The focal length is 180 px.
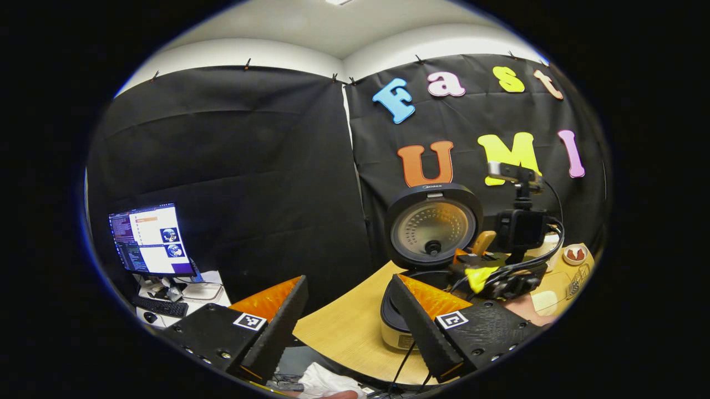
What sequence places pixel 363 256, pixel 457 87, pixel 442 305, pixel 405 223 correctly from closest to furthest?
pixel 442 305
pixel 405 223
pixel 457 87
pixel 363 256

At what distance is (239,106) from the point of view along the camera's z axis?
2.066ft

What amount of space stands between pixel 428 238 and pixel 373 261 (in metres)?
0.867

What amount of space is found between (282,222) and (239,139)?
0.502m

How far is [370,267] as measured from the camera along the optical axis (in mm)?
1161

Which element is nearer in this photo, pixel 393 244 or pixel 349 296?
pixel 393 244

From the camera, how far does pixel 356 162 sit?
1.089 meters

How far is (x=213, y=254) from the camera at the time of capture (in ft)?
1.914

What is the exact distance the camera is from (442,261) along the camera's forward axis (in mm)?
363

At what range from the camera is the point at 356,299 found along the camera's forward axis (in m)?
0.471

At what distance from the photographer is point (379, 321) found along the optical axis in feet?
1.143

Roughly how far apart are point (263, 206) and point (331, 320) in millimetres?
616

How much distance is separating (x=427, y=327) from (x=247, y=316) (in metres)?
0.096

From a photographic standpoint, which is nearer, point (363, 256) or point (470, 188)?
point (470, 188)

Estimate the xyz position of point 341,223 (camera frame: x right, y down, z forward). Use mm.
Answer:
(-60, 148, 1020)

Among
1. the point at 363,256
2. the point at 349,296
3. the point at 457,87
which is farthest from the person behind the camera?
the point at 363,256

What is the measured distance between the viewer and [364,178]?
41.62 inches

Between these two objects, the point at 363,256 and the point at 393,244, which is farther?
the point at 363,256

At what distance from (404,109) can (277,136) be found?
2.374 feet

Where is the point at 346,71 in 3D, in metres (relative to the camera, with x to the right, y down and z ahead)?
(-0.045, -1.235, 1.116)

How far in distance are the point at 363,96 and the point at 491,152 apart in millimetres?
899

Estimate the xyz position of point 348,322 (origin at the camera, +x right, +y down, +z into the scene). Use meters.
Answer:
(-0.011, 0.361, 0.360)

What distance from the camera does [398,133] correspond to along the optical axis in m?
0.917
